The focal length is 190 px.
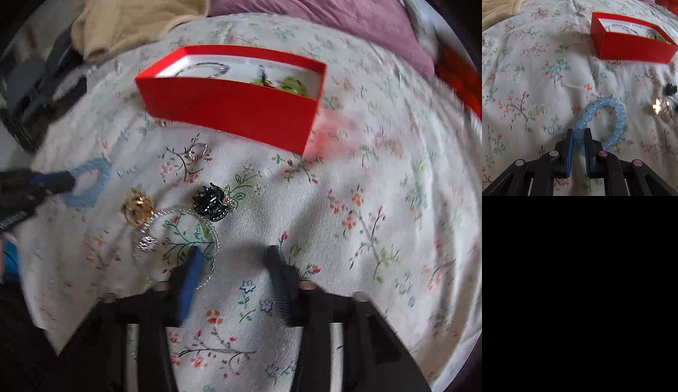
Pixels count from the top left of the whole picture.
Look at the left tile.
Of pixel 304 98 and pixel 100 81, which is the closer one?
pixel 304 98

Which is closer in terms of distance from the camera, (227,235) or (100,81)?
(227,235)

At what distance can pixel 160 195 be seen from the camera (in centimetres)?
14.3

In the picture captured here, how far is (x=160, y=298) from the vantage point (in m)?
0.070

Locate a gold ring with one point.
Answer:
[138,207]

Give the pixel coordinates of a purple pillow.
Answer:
(331, 18)

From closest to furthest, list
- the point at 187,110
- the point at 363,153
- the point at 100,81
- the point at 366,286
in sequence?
the point at 366,286 → the point at 363,153 → the point at 187,110 → the point at 100,81

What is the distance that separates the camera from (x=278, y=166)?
0.476 feet

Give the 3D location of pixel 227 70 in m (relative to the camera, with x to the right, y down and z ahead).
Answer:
(-0.009, -0.141, 0.160)

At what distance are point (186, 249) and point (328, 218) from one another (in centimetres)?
10.3

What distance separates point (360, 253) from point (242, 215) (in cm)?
9.1

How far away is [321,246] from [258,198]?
0.184 feet

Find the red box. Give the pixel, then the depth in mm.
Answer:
(229, 108), 138 mm

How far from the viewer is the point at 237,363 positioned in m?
0.085

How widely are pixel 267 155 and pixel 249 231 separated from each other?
6.6 centimetres

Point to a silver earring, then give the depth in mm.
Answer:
[197,152], 156 mm

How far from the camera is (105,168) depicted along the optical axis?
15.9 centimetres

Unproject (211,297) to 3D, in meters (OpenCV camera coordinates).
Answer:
(-0.016, 0.060, 0.108)

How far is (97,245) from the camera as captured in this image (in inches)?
4.92

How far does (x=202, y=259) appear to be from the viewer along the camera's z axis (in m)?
0.116

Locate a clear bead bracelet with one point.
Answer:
(177, 213)

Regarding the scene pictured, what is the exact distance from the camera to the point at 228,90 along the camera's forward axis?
122mm
